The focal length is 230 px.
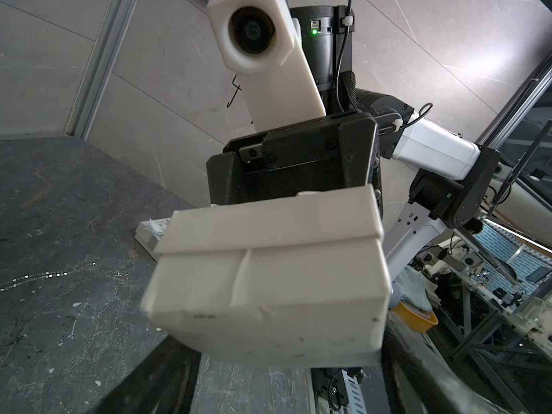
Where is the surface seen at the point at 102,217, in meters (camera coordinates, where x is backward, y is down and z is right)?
(-0.467, 0.018, -0.330)

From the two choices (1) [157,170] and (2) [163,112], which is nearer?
(2) [163,112]

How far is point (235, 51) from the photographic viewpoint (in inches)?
4.34

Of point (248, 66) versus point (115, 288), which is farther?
point (115, 288)

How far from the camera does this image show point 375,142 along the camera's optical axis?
113 millimetres

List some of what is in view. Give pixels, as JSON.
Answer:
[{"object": "thin silver chain", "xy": [37, 277]}]

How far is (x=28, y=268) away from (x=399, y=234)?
1.799 feet

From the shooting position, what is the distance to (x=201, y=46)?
2.037 feet

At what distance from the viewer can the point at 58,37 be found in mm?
517

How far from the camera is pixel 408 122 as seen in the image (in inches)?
10.16

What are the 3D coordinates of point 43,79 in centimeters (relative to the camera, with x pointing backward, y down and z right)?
(-53.5, -26.6, -51.2)

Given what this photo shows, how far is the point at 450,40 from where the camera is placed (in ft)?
1.875

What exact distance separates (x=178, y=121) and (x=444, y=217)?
2.279 ft

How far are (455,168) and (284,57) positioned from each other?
343 mm

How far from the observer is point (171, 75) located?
65.0 cm

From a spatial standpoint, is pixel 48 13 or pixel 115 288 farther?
pixel 48 13

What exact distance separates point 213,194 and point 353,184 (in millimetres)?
84

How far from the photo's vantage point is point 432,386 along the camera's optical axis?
61 millimetres
